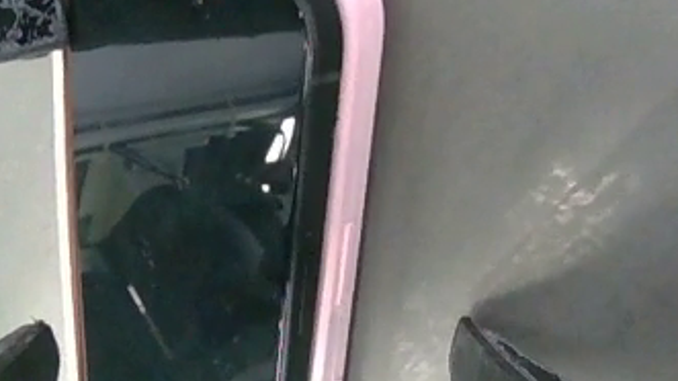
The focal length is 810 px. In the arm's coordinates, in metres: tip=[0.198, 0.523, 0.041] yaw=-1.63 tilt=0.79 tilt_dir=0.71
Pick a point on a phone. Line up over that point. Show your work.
Phone: pixel (193, 244)
Spot straight below the gripper: (274, 328)
Error right in the image: about -0.021 m
Error up in the image: about 0.012 m
Image right, in the arm's axes = (cos(yaw), sin(yaw)) = (cos(-1.63), sin(-1.63)) = (-0.059, -0.998)
Image up, in the arm's axes = (-sin(yaw), cos(yaw)) = (0.998, -0.059)
Move = error right * image right + error up * image up = -0.021 * (-0.059, -0.998) + 0.012 * (0.998, -0.059) = (0.013, 0.020) m
New position = tip + move = (0.198, 0.523) + (0.013, 0.020) = (0.211, 0.543) m
Distance to move = sqrt(0.013^2 + 0.020^2) = 0.024 m
Lined up to begin with (within 0.02 m)? 0.024 >= 0.02, so no
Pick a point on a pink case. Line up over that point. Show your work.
Pink case: pixel (355, 123)
Spot straight below the gripper: (274, 328)
Error right in the image: about 0.013 m
Error up in the image: about 0.040 m
Image right, in the arm's axes = (cos(yaw), sin(yaw)) = (cos(-1.63), sin(-1.63)) = (-0.059, -0.998)
Image up, in the arm's axes = (-sin(yaw), cos(yaw)) = (0.998, -0.059)
Move = error right * image right + error up * image up = 0.013 * (-0.059, -0.998) + 0.040 * (0.998, -0.059) = (0.039, -0.015) m
New position = tip + move = (0.198, 0.523) + (0.039, -0.015) = (0.237, 0.508) m
Distance to move = sqrt(0.039^2 + (-0.015)^2) = 0.042 m
Lined up to begin with (within 0.02 m)? 0.042 >= 0.02, so no
